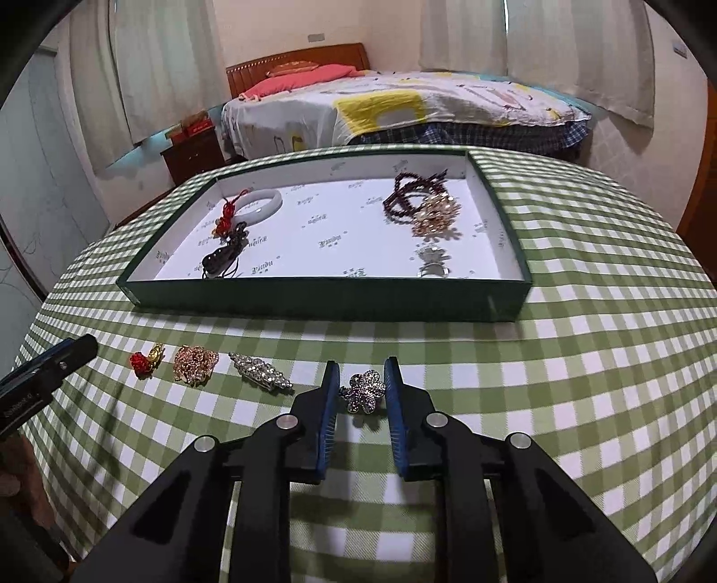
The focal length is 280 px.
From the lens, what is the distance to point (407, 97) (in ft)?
1.59

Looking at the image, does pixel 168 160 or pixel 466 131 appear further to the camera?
pixel 168 160

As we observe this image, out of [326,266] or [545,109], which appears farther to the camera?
[545,109]

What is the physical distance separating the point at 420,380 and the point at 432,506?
0.214ft

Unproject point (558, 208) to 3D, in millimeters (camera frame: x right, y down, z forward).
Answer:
(214, -100, 232)

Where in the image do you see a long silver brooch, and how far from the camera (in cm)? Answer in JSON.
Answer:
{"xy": [260, 376], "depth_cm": 13.7}

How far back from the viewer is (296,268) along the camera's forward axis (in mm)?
204

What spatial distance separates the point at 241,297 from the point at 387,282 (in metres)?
0.10

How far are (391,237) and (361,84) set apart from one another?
34.23 inches

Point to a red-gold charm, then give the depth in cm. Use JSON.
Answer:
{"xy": [146, 360], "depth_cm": 15.3}

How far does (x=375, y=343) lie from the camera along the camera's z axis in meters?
0.15

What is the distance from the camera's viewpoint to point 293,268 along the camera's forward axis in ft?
0.67

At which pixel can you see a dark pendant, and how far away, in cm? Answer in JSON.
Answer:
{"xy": [220, 260], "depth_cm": 21.4}

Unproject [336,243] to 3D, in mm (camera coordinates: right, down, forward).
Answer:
(-21, -46, 219)

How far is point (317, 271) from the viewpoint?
0.20 meters

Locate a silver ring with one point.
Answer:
(425, 267)

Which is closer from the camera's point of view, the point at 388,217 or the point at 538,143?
the point at 388,217

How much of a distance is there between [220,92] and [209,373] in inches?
97.14

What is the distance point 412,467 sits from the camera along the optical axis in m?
0.06

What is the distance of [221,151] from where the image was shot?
5.592 ft

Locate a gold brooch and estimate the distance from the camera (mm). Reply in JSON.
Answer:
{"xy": [437, 213], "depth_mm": 206}

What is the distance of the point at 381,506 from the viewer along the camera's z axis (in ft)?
0.31

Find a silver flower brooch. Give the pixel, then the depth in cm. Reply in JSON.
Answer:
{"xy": [363, 390], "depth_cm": 12.4}
